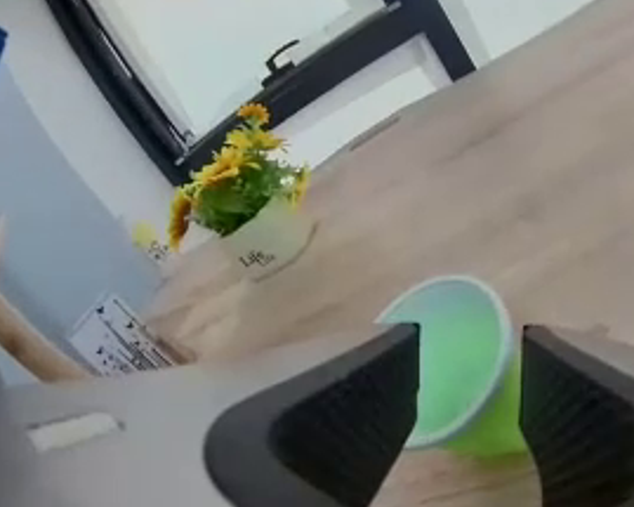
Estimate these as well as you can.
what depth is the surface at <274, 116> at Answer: roughly 103.3 centimetres
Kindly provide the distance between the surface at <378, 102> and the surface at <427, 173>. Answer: roughly 65.0 centimetres
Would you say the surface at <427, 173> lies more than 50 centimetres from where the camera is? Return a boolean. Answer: false
